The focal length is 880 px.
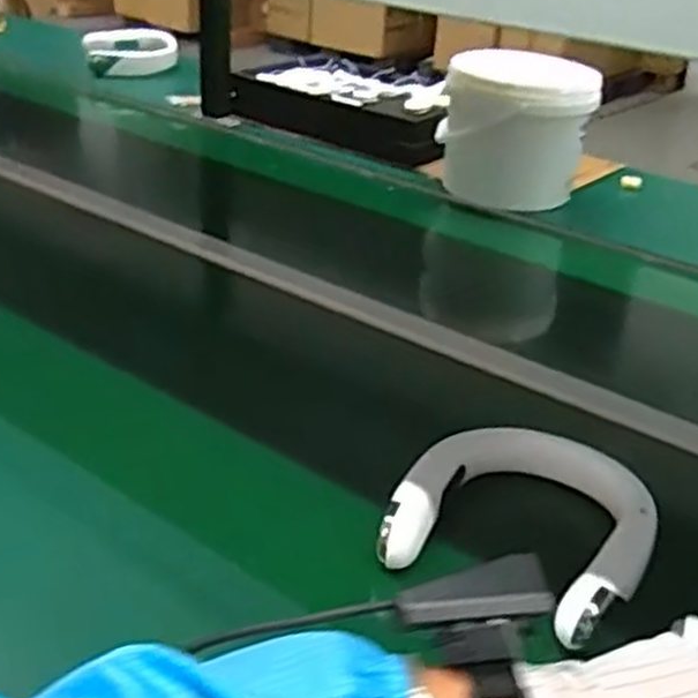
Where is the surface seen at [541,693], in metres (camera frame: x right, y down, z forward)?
(0.084, 0.150, 0.380)

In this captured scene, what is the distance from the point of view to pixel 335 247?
168.5 centimetres

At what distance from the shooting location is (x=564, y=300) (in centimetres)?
243.8

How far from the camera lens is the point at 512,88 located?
52.26 inches

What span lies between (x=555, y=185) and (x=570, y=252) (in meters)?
0.128

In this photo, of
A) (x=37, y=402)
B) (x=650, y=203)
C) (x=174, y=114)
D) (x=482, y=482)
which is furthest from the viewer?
(x=174, y=114)

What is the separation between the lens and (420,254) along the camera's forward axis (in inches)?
61.78

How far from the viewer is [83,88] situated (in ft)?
6.670

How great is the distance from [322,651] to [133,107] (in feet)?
5.836

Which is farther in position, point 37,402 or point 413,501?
point 37,402

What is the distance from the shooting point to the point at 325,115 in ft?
5.535

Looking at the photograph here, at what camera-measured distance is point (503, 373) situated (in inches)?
37.61

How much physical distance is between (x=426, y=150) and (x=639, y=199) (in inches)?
15.15

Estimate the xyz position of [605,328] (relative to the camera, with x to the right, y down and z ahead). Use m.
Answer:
(0.700, -0.056, 2.422)

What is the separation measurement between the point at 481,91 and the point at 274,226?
52.6 centimetres

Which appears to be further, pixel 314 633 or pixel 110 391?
pixel 110 391

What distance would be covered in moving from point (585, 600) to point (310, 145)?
120.8 centimetres

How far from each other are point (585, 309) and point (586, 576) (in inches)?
75.79

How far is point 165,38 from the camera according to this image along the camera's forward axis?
2066 mm

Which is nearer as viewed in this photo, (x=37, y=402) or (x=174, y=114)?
(x=37, y=402)

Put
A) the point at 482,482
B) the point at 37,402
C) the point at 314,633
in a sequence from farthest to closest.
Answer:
1. the point at 37,402
2. the point at 482,482
3. the point at 314,633

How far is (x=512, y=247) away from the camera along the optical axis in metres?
1.427

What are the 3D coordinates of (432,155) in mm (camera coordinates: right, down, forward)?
(146, -341, 1575)
